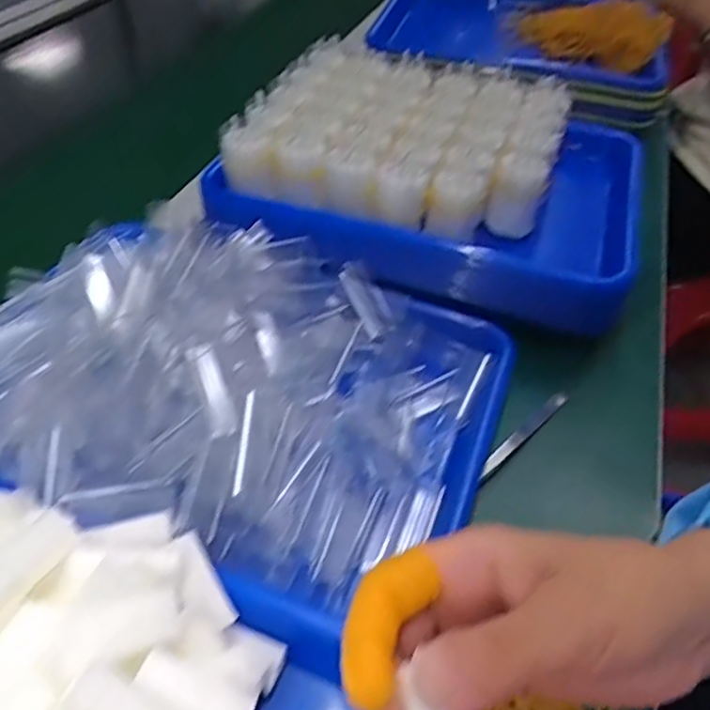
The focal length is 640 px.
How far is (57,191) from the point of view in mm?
1663

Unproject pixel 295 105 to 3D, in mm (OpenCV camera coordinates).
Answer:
(-50, -209, 539)

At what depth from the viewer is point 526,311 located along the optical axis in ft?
1.576

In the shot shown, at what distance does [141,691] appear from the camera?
226 mm

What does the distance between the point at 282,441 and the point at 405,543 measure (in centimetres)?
8.8

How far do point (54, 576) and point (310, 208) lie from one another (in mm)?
324

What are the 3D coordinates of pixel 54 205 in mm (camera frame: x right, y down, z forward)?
(-771, -385, 1655)

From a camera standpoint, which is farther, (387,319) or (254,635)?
(387,319)

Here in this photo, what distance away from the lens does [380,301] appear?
0.461m

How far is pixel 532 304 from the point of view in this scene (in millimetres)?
472

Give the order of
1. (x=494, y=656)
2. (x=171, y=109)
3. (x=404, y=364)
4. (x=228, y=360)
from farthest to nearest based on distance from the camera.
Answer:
(x=171, y=109)
(x=404, y=364)
(x=228, y=360)
(x=494, y=656)

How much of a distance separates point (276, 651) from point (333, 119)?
0.395 metres

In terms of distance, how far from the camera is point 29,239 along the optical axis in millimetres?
1668

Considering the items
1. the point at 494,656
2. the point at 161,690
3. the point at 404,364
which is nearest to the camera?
the point at 494,656

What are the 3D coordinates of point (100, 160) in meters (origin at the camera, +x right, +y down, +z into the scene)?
(-0.630, -0.483, 1.595)

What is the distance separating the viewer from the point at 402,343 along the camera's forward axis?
0.453 metres

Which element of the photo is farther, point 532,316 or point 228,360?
point 532,316

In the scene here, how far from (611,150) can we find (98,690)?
0.598m

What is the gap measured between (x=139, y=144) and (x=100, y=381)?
4.298 ft

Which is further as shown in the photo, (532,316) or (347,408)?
(532,316)

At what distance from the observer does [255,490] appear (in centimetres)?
33.3

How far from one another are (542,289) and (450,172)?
0.108 metres

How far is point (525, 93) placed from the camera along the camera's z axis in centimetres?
58.3
